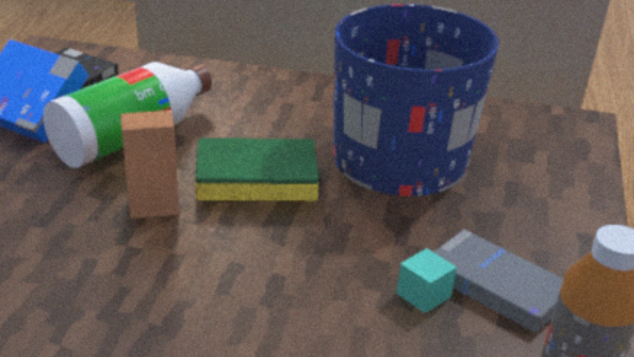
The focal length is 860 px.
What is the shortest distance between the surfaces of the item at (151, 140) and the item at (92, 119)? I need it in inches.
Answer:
2.2 in
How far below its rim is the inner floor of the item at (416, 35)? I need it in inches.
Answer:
4.9 in
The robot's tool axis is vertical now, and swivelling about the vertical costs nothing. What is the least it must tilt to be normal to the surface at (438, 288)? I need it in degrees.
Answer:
89 degrees
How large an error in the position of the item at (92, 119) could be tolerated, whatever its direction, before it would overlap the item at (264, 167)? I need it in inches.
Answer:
1.9 in
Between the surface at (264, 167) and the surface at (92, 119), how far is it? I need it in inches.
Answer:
6.5 in
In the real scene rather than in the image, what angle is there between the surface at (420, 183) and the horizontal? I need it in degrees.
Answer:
86 degrees
